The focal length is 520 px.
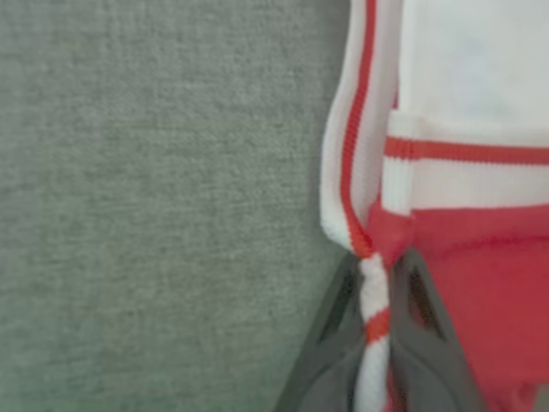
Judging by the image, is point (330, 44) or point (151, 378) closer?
point (151, 378)

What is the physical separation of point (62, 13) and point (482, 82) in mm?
89

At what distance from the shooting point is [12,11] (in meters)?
0.116

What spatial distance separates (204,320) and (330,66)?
0.060 meters

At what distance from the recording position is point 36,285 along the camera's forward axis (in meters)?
0.101

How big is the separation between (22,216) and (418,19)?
0.090 metres

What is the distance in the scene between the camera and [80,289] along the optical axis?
10.1 centimetres

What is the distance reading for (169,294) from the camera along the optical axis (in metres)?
0.101

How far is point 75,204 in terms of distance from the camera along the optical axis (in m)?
0.105

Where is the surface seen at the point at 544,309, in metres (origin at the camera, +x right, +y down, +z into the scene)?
(0.055, 0.021, 0.097)

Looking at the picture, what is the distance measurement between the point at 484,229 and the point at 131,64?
0.260 ft

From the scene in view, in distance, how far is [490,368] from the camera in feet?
0.304

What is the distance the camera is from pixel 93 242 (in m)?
0.103

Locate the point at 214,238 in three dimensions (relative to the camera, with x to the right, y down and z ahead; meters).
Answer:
(-0.011, 0.006, 0.104)

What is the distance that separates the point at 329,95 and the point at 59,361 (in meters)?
0.074

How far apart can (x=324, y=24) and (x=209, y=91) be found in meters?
0.030

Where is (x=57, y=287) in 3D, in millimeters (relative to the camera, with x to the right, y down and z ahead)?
(-39, 15, 101)

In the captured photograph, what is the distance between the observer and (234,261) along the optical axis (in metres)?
0.103

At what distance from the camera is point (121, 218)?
0.105 meters
